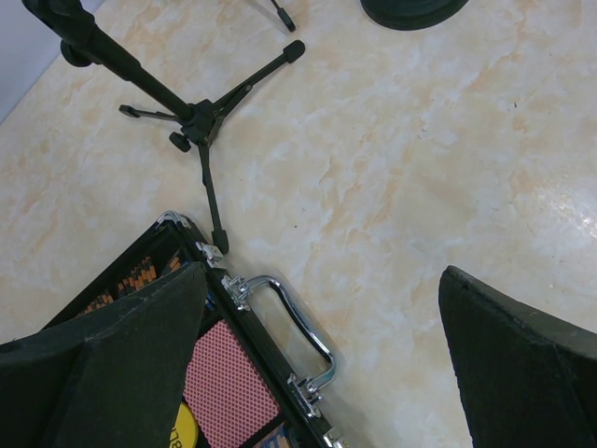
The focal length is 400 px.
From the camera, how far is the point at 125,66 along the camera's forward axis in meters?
0.294

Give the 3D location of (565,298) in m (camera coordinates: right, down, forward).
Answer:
(0.188, 0.052, 0.272)

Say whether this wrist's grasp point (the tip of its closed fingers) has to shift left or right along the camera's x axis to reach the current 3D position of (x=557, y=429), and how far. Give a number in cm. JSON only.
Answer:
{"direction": "right", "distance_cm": 4.0}

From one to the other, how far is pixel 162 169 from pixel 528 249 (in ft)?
1.141

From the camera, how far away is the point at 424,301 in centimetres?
30.6

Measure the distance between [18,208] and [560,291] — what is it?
56.4cm

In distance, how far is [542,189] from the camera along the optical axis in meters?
0.293

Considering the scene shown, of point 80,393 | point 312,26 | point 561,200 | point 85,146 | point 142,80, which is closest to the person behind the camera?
point 80,393

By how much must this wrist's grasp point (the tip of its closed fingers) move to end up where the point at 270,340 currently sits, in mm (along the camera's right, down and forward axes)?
(-29, 73, 171)

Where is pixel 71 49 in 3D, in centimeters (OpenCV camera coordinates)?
(-15.2, -11.7, 27.6)

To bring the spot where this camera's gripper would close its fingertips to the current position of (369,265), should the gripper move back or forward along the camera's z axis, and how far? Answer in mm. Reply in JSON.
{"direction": "forward", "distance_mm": 178}

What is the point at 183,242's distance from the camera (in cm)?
34.8

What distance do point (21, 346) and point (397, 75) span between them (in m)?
0.348

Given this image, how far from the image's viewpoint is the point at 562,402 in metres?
0.069

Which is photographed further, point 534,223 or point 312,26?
point 312,26

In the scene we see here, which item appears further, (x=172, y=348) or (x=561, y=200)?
(x=561, y=200)

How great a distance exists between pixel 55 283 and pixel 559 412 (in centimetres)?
48.4

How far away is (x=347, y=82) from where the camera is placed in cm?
37.1

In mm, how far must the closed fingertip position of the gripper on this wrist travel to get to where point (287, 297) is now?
193

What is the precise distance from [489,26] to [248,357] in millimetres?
342

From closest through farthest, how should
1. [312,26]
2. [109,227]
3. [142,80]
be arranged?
[142,80], [312,26], [109,227]

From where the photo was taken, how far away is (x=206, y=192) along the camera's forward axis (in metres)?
0.376

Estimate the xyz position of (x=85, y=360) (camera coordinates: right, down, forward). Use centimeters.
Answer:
(-4.0, 2.6, 7.7)

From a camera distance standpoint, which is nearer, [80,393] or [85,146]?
[80,393]

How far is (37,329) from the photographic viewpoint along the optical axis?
43.7 cm

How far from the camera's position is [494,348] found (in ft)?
0.320

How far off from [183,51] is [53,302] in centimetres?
30.6
